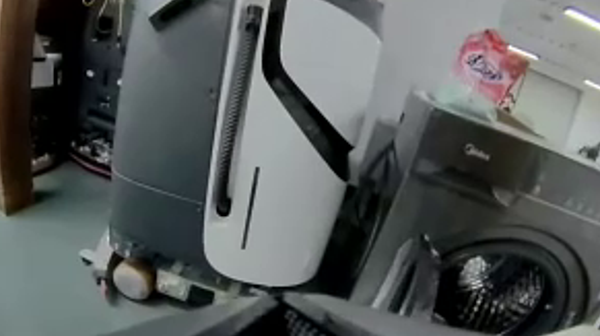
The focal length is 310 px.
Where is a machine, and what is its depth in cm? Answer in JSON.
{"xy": [250, 64], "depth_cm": 68.9}
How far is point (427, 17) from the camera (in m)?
1.675
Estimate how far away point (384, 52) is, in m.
1.801
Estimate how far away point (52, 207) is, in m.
1.227
